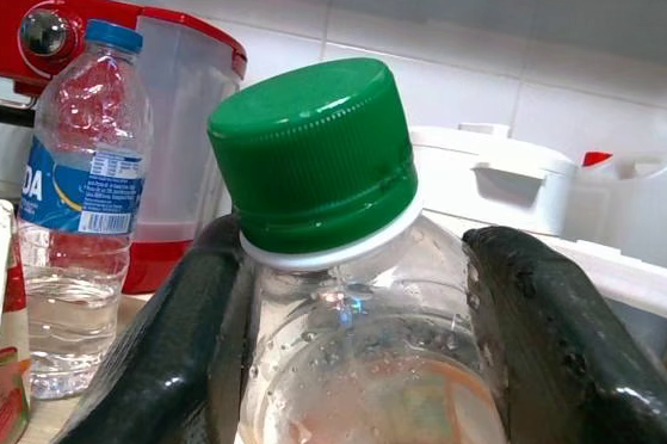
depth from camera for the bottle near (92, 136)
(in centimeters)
24.1 centimeters
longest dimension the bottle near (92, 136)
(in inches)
7.7 inches
